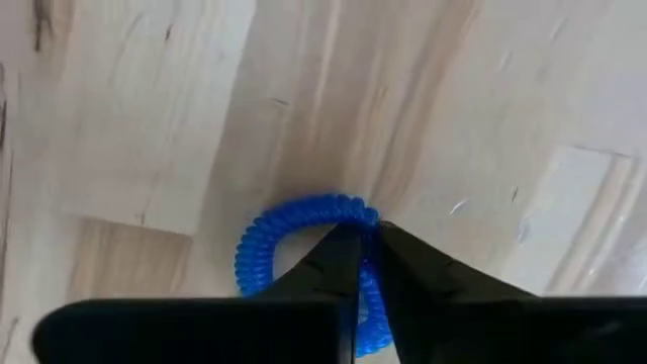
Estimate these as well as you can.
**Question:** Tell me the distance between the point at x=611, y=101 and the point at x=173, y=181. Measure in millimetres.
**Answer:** 121 mm

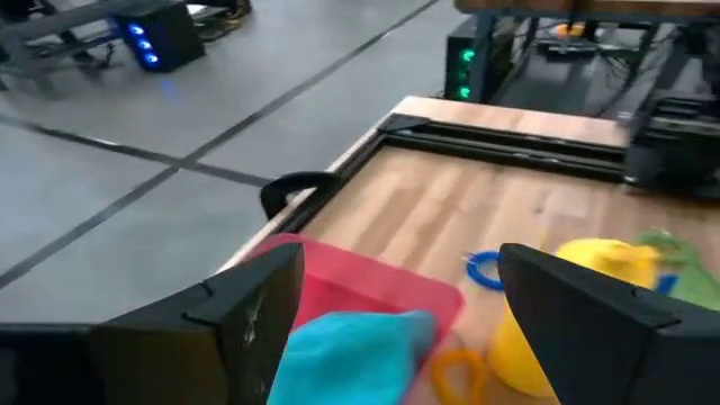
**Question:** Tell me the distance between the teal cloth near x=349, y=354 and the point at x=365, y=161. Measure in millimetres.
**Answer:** 326 mm

